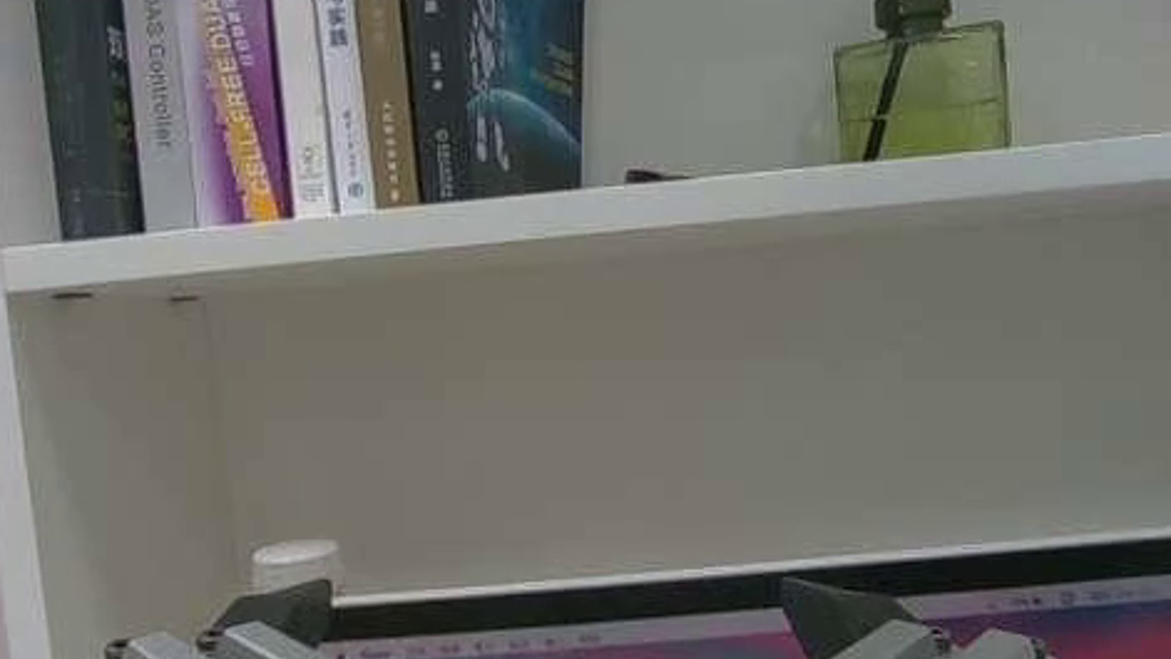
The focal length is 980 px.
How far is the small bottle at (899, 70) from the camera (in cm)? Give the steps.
True size ≈ 8.7 cm
Endpoints: (837, 75), (1006, 63)
Apparent size = √((1006 − 837)² + (75 − 63)²) = 169 px
Distance = focal length × true size ÷ apparent size = 980 × 8.7 ÷ 169 = 50.4 cm
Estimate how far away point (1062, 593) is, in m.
0.283
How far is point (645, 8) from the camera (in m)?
0.594
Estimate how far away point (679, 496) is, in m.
0.617
